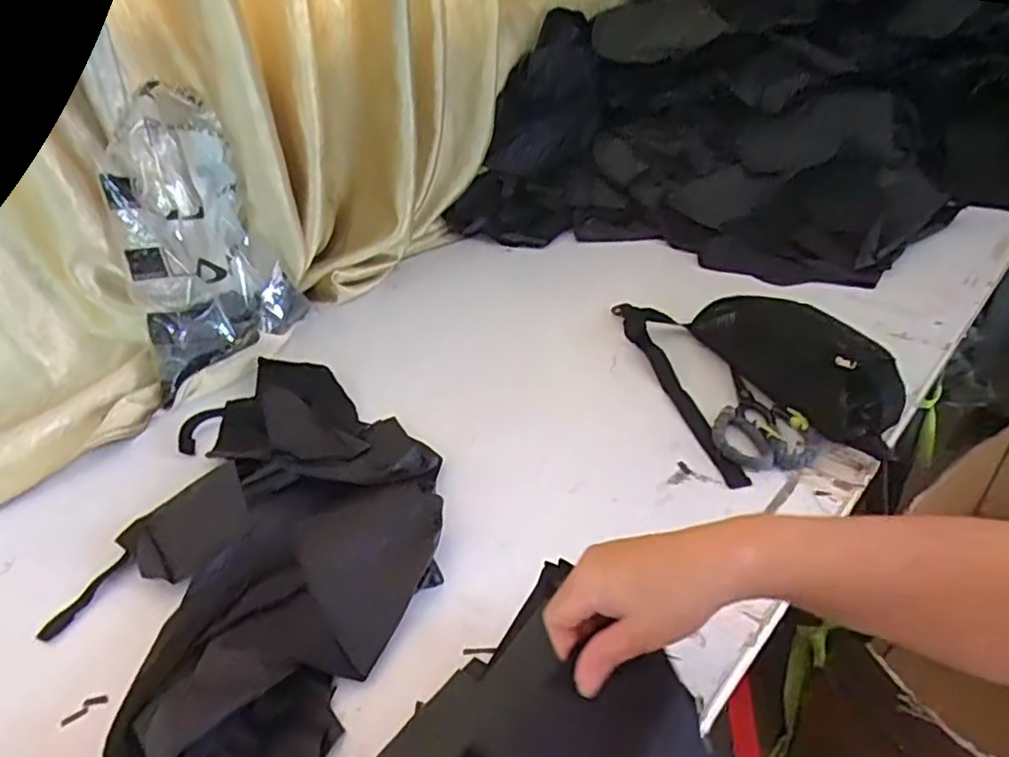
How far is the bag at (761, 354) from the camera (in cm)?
79.2
